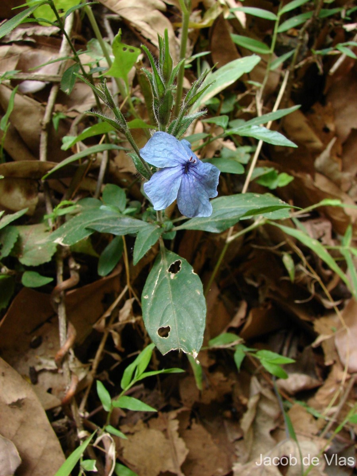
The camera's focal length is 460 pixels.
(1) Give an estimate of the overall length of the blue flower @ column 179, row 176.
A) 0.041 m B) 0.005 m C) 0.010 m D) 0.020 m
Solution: A
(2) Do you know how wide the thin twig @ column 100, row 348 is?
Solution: 0.003 m
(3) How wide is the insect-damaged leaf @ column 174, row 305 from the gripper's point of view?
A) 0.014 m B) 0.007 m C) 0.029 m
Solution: C
